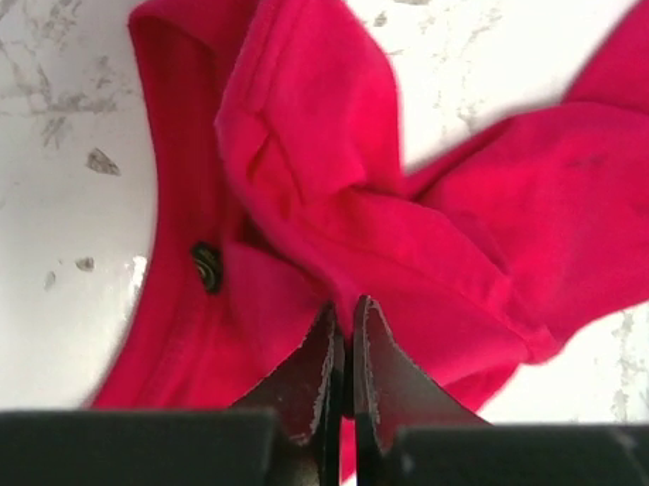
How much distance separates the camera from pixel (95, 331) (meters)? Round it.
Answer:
Looks like 0.19 m.
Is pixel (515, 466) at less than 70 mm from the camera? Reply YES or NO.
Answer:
YES
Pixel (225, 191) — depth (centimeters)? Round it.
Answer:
Around 19 cm.
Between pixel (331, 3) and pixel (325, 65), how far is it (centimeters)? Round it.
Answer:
That's roughly 2 cm.
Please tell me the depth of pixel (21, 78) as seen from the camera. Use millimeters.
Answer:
It's 166 mm away.
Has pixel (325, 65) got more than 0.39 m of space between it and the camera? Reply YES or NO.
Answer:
NO
